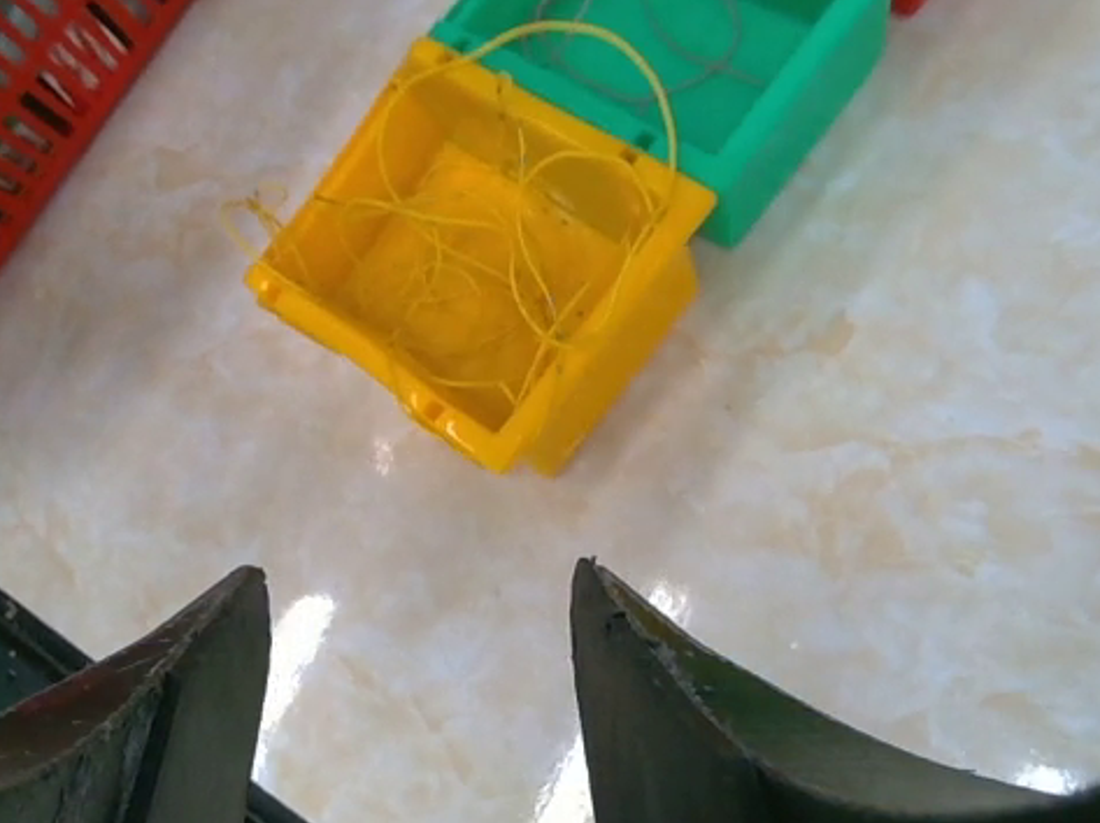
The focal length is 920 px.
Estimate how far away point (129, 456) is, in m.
0.467
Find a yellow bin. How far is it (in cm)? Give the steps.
Location: (494, 266)
Endpoints: (347, 148), (642, 364)
Size in the image = sqrt((642 - 347)^2 + (364 - 148)^2) = 366 px
Actual size: about 16.2 cm
Depth = focal length * actual size / size in the image = 920 * 16.2 / 366 = 40.7 cm
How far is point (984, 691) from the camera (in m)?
0.313
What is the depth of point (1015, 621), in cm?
31.5
